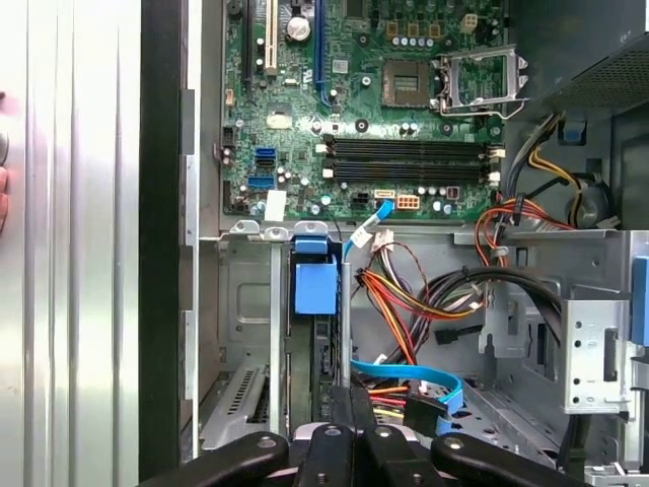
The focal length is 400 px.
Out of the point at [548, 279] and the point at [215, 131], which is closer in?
It looks like the point at [548, 279] is nearer.

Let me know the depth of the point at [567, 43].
Around 276 mm.

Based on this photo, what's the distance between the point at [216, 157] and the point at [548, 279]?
I get 270 mm.

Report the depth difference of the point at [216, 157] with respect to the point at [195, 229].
My estimate is 135 mm.

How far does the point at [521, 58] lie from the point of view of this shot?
Close to 324 mm.

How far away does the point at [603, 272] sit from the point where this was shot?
Roughly 228 mm from the viewpoint.

